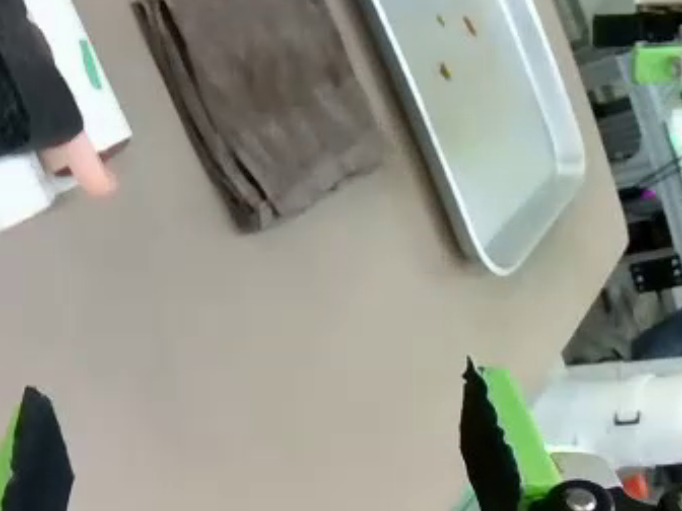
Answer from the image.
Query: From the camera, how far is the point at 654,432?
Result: 81.5 centimetres
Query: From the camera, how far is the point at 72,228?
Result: 35.8 centimetres
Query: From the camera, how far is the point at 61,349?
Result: 34.4 centimetres
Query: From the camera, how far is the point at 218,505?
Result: 40.4 centimetres
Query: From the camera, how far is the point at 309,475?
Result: 46.2 centimetres
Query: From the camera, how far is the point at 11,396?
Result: 32.0 centimetres
